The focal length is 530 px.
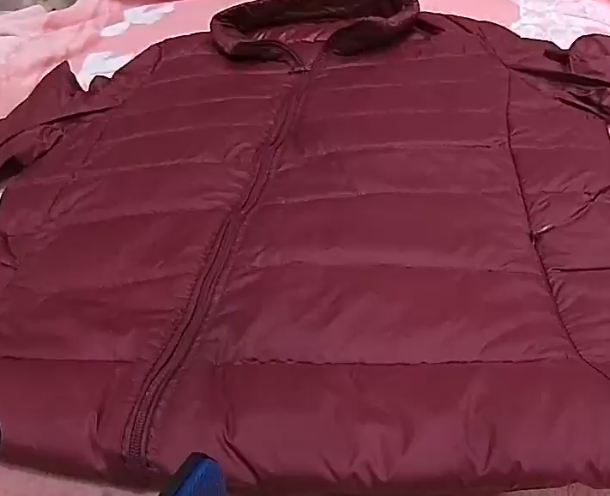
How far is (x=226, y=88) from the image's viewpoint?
1.629 ft

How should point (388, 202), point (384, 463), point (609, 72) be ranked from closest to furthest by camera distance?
point (384, 463), point (388, 202), point (609, 72)

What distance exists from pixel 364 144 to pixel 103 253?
0.627ft

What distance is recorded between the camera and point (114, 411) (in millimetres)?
211

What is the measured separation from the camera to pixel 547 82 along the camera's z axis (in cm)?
41.9

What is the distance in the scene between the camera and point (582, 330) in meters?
0.222

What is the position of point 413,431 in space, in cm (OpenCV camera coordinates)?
(3.8, 6.6, 18.2)

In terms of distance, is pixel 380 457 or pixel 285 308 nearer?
pixel 380 457

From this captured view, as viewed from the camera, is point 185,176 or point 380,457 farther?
point 185,176

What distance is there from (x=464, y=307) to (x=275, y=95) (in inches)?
12.08

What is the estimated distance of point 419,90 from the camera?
0.434 metres

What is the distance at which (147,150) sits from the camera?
0.422 meters

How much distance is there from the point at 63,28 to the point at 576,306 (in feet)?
2.685

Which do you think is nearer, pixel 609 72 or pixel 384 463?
pixel 384 463

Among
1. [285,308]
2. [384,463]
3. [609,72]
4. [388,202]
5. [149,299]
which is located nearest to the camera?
[384,463]

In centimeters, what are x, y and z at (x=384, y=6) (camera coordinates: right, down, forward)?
(7.5, -27.4, 55.5)

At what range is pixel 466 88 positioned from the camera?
0.426 m

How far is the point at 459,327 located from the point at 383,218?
90mm

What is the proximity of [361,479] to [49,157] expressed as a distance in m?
0.423

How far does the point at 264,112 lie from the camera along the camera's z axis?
44.4 cm

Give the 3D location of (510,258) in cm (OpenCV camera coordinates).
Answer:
(10.7, 0.5, 26.3)

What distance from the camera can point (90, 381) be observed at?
0.229 metres

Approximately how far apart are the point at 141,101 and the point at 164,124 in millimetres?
76
